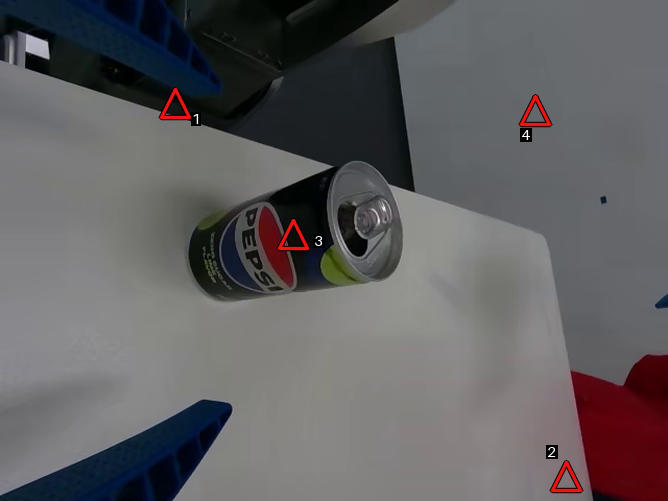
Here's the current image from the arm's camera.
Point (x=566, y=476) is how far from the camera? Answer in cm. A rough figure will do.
around 70 cm

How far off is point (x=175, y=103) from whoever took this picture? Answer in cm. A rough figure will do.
around 41 cm

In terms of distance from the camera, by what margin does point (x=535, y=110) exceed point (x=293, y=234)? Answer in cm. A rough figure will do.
around 146 cm

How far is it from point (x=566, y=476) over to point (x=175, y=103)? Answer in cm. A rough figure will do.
around 83 cm

